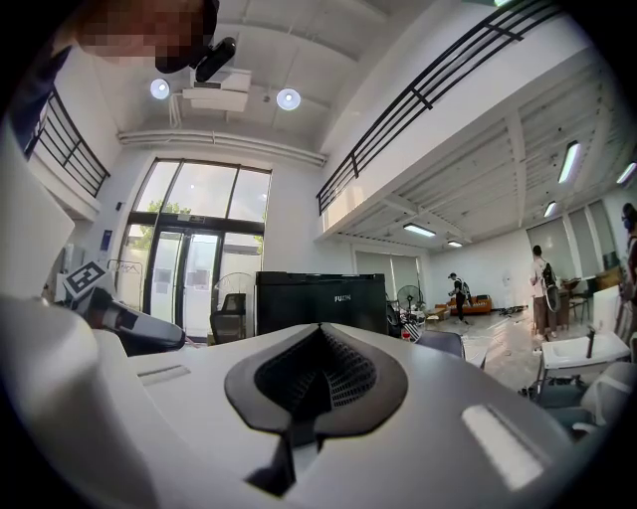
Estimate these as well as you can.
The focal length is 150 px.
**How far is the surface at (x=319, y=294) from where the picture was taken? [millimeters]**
approx. 339 mm

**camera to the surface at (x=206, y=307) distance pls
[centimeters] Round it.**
approx. 253 cm

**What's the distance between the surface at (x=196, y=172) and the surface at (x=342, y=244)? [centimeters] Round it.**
approx. 434 cm

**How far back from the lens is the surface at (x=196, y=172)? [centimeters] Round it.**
approx. 300 cm

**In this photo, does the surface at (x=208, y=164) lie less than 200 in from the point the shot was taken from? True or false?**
true

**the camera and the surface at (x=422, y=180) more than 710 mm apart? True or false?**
true

